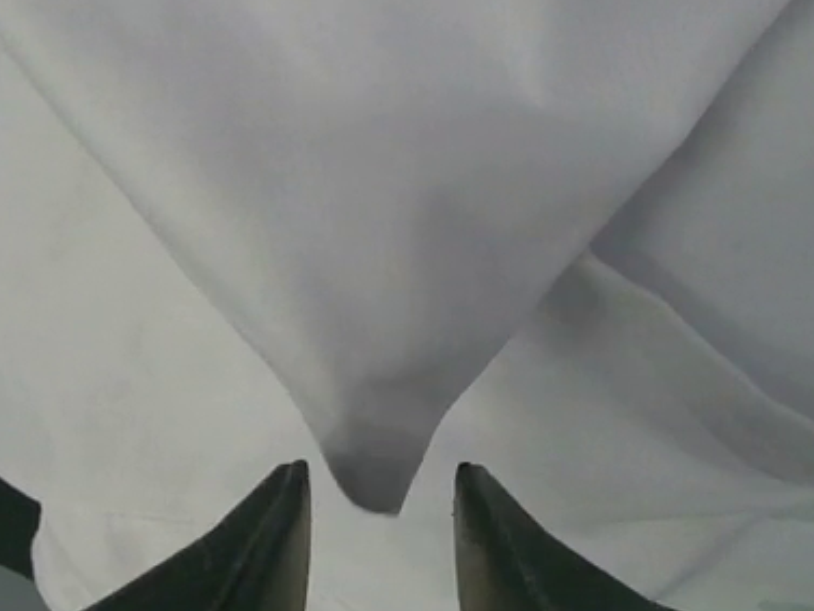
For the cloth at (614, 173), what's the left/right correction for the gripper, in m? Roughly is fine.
0.04 m to the right
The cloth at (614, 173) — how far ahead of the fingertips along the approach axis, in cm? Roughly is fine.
~3 cm
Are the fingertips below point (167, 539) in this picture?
no
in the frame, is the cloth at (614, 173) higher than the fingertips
yes
